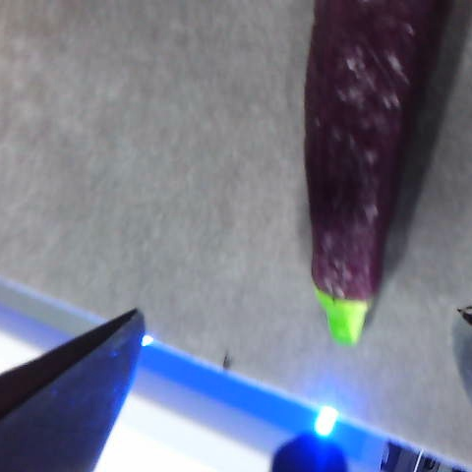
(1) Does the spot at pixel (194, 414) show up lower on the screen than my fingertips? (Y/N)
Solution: Y
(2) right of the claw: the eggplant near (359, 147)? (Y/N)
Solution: Y
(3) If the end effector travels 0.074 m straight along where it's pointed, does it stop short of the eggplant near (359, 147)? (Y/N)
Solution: N
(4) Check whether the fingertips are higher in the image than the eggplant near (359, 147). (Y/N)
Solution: N
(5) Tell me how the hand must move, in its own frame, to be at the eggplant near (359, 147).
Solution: right 0.019 m, up 0.046 m, forward 0.030 m
